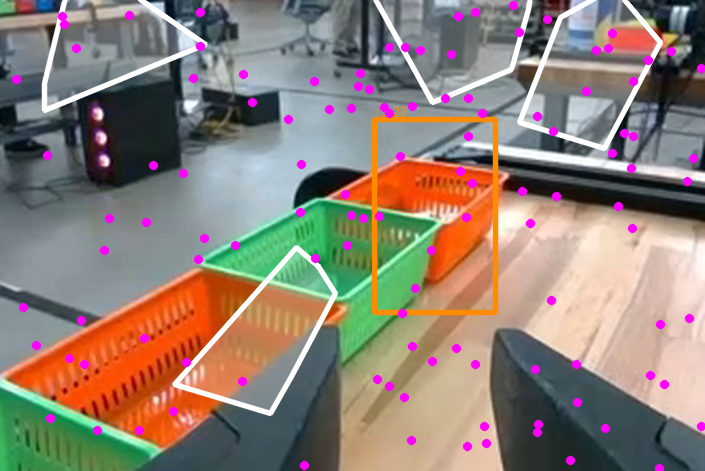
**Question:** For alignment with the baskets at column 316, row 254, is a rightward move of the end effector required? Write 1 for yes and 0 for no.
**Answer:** 0

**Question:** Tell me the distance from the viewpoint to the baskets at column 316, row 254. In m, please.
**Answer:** 0.556 metres

